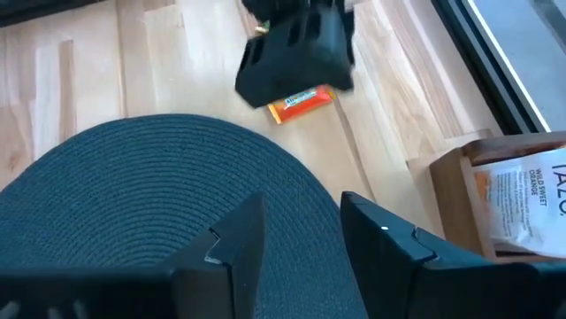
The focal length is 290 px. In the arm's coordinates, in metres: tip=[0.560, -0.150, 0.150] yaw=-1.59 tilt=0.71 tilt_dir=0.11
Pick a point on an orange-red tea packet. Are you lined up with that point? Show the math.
Orange-red tea packet: at (301, 103)
Going straight down, the gripper lands at: (313, 238)
Error right in the image ≈ -0.007 m
Error up in the image ≈ 0.128 m
Image right, in the arm's axes = (cos(yaw), sin(yaw)) = (cos(-1.59), sin(-1.59)) = (-0.019, -1.000)
Image up, in the arm's axes = (-sin(yaw), cos(yaw)) = (1.000, -0.019)
Move = error right · image right + error up · image up = -0.007 · (-0.019, -1.000) + 0.128 · (1.000, -0.019) = (0.128, 0.005) m
Goal = tip + move = (0.560, -0.150) + (0.128, 0.005) = (0.688, -0.145) m
Distance to move = √(0.128² + 0.005²) = 0.128 m
Lined up (within 0.02 m)? 0.128 ≥ 0.02, so no
